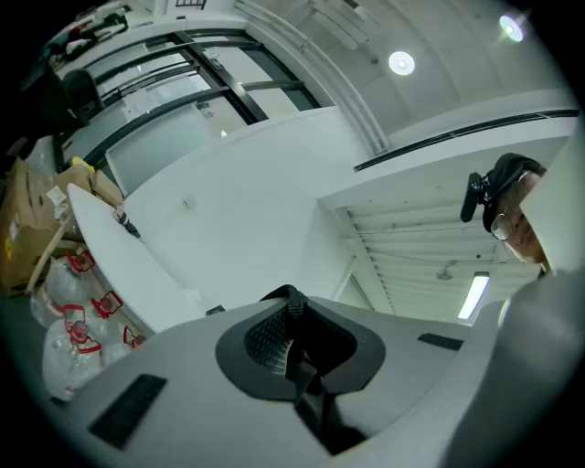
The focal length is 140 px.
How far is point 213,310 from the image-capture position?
2.830 feet

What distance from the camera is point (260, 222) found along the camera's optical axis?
1370 mm

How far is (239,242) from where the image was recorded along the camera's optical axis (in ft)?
4.09

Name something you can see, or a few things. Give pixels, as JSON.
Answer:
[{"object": "black mesh strap", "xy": [293, 305]}]

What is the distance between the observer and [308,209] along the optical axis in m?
1.72

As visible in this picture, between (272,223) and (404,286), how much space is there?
2720mm

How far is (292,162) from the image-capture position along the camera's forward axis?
1628 mm

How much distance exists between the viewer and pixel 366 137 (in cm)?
262.6

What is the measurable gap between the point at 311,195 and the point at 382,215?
100.0cm

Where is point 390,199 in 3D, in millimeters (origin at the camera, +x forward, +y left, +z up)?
(1246, -1005, 341)

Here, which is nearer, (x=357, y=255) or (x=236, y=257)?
(x=236, y=257)

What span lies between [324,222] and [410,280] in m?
1.94

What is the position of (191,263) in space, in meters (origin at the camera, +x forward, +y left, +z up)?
(1.002, 0.871, -0.267)

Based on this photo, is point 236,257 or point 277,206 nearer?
point 236,257

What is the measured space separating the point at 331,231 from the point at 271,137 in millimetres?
1476

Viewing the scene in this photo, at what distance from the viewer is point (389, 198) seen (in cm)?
124.6

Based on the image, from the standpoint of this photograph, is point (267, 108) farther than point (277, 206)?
Yes

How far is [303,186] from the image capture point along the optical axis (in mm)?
1693
